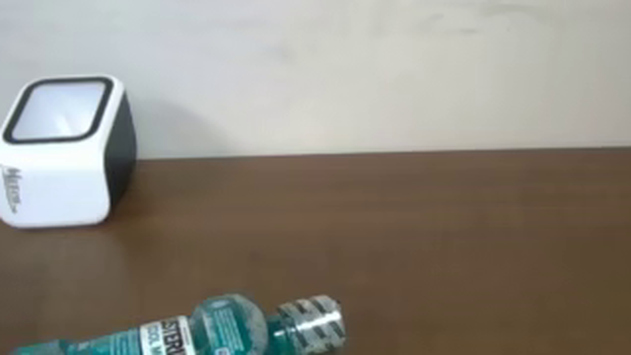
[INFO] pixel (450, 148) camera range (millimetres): 638
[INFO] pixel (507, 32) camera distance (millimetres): 586
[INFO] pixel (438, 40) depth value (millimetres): 595
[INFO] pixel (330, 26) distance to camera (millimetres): 600
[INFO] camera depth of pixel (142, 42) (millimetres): 624
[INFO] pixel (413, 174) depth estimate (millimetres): 588
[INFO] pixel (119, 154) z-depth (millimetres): 574
